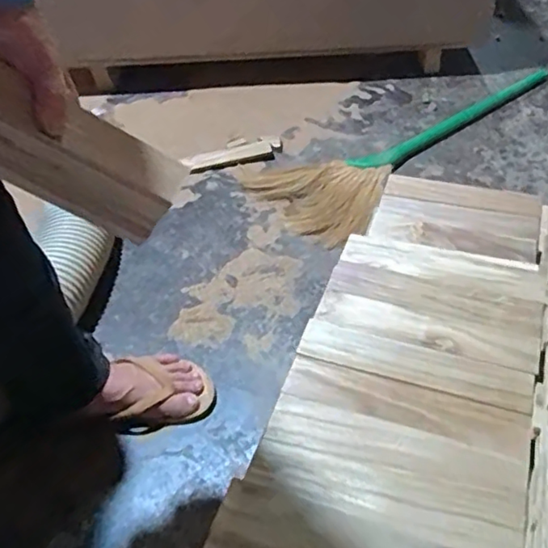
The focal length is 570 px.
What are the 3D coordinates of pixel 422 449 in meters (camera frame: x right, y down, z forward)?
(0.143, 0.163, 0.552)

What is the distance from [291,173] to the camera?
53.57 inches

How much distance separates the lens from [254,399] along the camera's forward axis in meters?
1.001

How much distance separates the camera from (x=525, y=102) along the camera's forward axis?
4.876 ft

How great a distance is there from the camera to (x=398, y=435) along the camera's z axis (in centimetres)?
56.4

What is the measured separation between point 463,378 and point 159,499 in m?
0.533

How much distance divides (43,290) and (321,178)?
67.5 cm

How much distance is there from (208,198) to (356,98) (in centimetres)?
55.5

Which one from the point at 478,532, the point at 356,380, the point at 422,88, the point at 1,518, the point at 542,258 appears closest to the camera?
the point at 478,532

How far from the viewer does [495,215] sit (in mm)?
863

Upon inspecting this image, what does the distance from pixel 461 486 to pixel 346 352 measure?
17.2cm

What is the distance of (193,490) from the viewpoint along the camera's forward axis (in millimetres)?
929

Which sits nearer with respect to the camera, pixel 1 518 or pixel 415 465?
pixel 415 465

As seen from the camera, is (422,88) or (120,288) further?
(422,88)

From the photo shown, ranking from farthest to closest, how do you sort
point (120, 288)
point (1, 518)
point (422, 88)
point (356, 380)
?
point (422, 88) → point (120, 288) → point (1, 518) → point (356, 380)

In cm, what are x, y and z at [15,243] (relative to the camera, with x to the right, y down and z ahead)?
(-33.2, -4.7, 81.4)

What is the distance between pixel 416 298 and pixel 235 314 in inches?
20.71

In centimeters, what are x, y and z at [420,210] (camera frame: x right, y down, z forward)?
(23.9, -10.4, 89.2)

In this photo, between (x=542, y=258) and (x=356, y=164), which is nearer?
(x=542, y=258)

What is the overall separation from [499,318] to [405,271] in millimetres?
126

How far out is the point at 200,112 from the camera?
1.716 m

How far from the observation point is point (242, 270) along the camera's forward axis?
1201 mm

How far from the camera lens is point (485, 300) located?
0.638 metres
